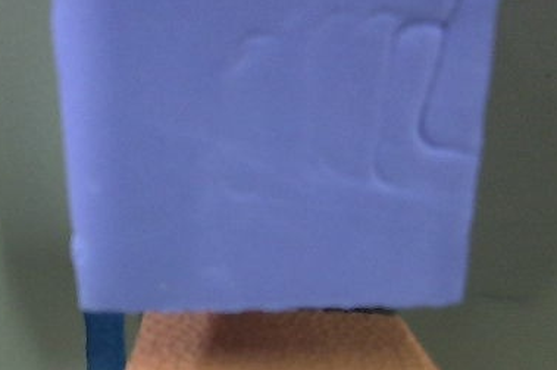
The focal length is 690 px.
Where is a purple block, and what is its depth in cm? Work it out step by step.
Location: (274, 99)
Endpoints: (63, 124), (481, 124)
Size in pixels = 481 - 63 = 418 px
Actual size ≈ 5.8 cm
Distance = focal length × actual size / size in pixels = 690 × 5.8 / 418 = 9.6 cm
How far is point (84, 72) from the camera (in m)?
0.09
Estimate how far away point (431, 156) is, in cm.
9.7
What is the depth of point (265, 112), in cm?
9.5
